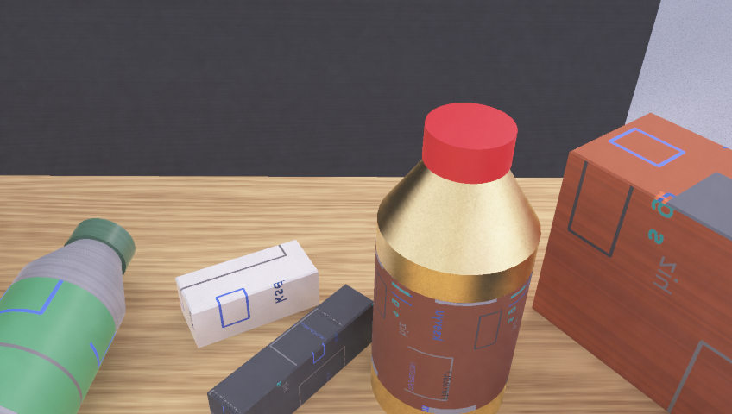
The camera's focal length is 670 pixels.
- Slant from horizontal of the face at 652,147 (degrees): 0 degrees
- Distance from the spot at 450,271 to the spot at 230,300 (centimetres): 12.1 centimetres
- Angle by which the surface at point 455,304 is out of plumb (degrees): 1 degree
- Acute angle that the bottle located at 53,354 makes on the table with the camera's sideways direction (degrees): 86 degrees
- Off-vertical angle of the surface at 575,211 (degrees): 0 degrees
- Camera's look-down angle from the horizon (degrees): 37 degrees
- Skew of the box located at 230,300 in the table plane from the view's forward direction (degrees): 61 degrees
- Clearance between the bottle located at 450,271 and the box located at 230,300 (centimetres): 4.0 centimetres
